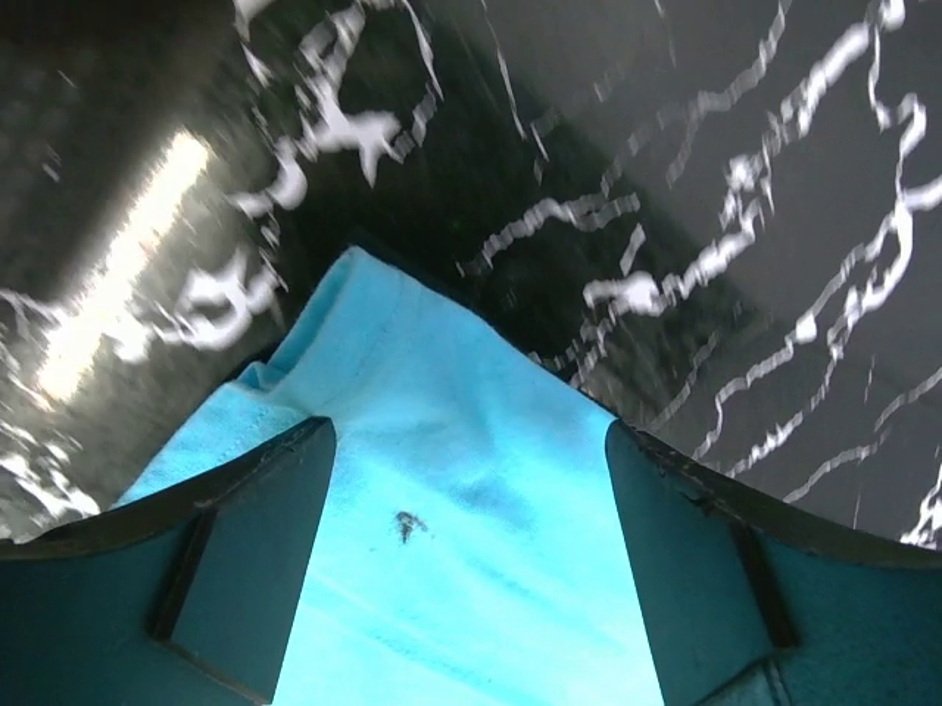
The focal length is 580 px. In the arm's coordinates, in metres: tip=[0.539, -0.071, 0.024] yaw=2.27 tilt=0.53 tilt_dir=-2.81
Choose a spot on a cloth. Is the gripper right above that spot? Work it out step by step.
Cloth: at (429, 355)
Where the gripper would land: (462, 425)
Error right in the picture: about -0.008 m
Error up in the picture: about 0.021 m
Picture right, in the arm's axes = (cos(yaw), sin(yaw)) = (cos(2.27), sin(2.27)) = (-0.644, 0.765)
Picture up, in the arm's axes = (-sin(yaw), cos(yaw)) = (-0.765, -0.644)
Move = error right * picture right + error up * picture up = -0.008 * (-0.644, 0.765) + 0.021 * (-0.765, -0.644) = (-0.011, -0.020) m
Goal = tip + move = (0.539, -0.071) + (-0.011, -0.020) = (0.528, -0.091) m
Length of the move = sqrt((-0.011)^2 + (-0.020)^2) = 0.023 m
Lined up (within 0.02 m)? 0.023 >= 0.02, so no
